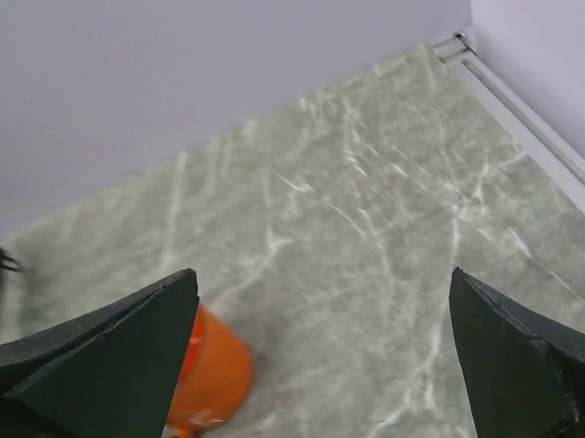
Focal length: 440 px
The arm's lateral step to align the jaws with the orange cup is 0.08 meters left.
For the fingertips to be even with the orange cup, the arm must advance 0.03 meters.
